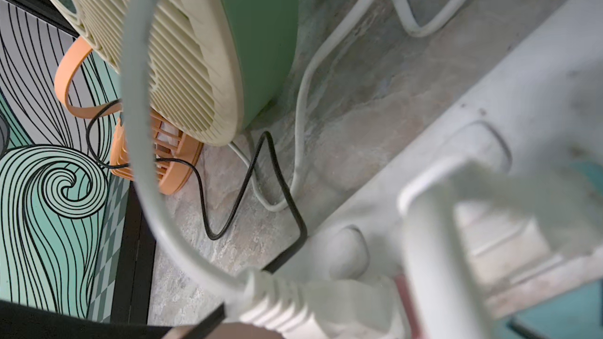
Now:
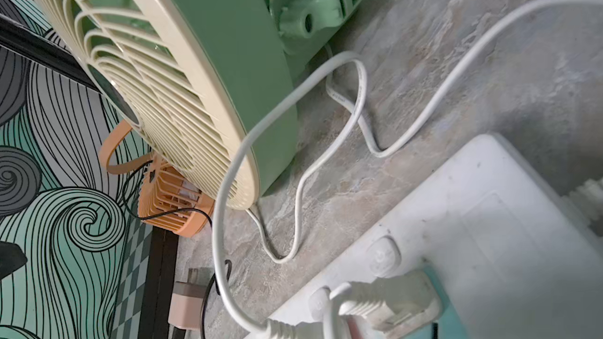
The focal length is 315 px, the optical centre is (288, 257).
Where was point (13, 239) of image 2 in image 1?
out of view
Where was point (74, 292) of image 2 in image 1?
[52, 261]
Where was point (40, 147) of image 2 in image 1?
[6, 97]
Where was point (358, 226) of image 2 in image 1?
[385, 144]
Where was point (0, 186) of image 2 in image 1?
out of view
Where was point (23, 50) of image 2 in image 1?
out of view
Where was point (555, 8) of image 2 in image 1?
out of view
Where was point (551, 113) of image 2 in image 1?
out of view
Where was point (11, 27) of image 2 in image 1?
out of view
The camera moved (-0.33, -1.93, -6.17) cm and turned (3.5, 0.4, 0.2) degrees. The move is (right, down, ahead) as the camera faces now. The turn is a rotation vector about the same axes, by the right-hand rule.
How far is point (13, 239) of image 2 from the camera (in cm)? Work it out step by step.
Match in image 1: out of view, so can't triangulate
Depth ~ 56.5 cm
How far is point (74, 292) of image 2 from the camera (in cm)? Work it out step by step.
Match in image 1: (52, 261)
Lens distortion: small
Corrected for the turn = (52, 261) rotated by (-3.5, -0.4, -0.2) degrees = (48, 281)
Shift in x = 48 - 74 = -26 px
Pixels from centre = 48 - 288 = -240 px
Depth = (focal length * move right - pixels from centre * move ahead) / shift = (315 * (-0.33) - (-240) * (-6.17)) / (-26) = (-103.95 - 1480.8) / (-26) = -1584.75 / (-26) = 61.0 cm
